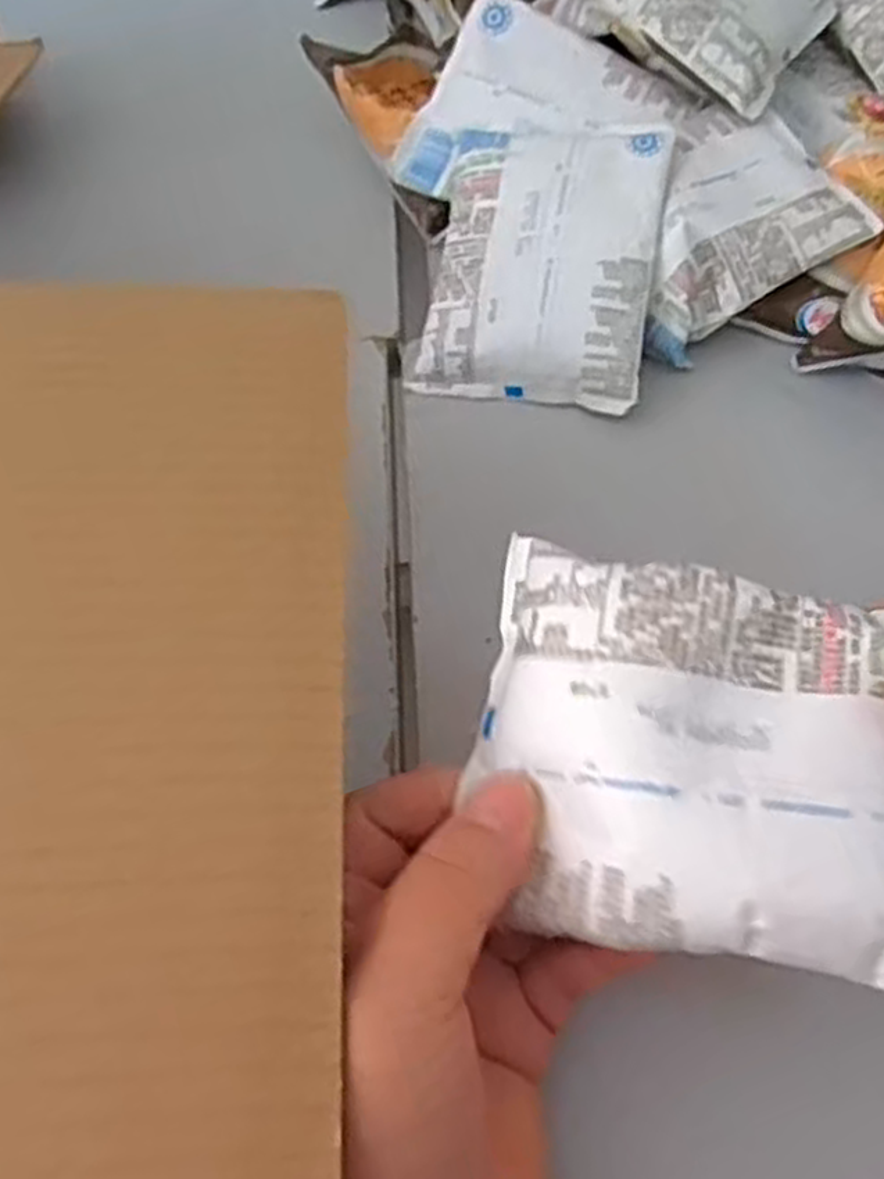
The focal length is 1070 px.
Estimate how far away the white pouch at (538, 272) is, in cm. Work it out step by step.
Edges: (557, 132), (519, 400)
True size ≈ 11.3 cm
Size in pixels = √((557 - 519)² + (400 - 132)²) = 271 px
Depth = focal length × true size / size in pixels = 1070 × 11.3 / 271 = 44.6 cm
